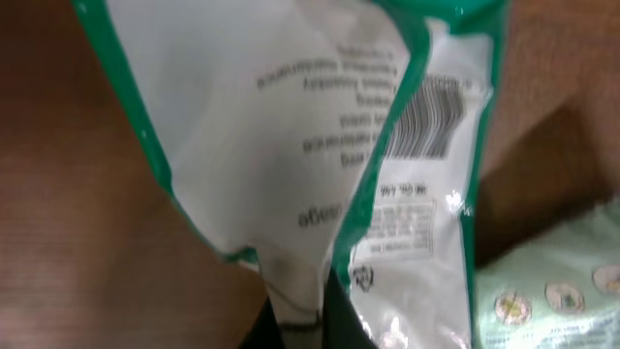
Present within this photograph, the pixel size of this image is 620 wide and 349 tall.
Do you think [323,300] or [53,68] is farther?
[53,68]

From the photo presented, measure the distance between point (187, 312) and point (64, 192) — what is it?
7.3 centimetres

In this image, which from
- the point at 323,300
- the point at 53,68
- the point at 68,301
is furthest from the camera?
the point at 68,301

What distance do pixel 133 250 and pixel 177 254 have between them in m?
0.019

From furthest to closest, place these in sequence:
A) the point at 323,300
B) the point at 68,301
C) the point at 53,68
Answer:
the point at 68,301, the point at 53,68, the point at 323,300

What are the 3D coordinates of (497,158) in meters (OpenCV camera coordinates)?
(0.087, -0.008, 0.146)

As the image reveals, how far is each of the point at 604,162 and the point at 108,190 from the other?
0.228 meters

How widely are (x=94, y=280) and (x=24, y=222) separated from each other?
0.036 metres

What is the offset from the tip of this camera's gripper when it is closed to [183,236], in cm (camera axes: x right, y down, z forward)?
(-5.4, -0.7, 4.1)

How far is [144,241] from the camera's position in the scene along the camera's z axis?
0.442 ft

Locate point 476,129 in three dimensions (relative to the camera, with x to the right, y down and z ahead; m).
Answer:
(0.073, -0.020, 0.139)

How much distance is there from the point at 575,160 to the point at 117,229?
212mm

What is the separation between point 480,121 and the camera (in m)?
0.139

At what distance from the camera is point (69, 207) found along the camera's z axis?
0.128 metres

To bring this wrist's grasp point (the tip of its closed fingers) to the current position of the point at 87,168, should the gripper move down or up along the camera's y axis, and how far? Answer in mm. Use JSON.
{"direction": "up", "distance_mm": 37}

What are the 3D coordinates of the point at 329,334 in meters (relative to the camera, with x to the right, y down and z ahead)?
(0.004, 0.032, 0.063)

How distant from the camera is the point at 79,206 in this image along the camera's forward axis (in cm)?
12.8

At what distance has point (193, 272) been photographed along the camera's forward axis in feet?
0.461

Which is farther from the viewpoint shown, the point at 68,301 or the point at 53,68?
the point at 68,301

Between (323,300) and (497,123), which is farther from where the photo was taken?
(497,123)

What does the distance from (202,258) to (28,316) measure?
0.260ft

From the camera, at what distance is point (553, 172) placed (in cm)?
15.0

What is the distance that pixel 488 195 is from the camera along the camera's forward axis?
0.490 ft

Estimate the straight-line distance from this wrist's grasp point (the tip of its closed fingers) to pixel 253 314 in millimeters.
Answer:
68

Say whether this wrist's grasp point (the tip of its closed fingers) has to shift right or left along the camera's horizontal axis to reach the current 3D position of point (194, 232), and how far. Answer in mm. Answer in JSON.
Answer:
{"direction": "left", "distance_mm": 50}

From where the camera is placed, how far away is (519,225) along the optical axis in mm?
154

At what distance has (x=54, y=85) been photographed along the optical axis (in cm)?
11.7
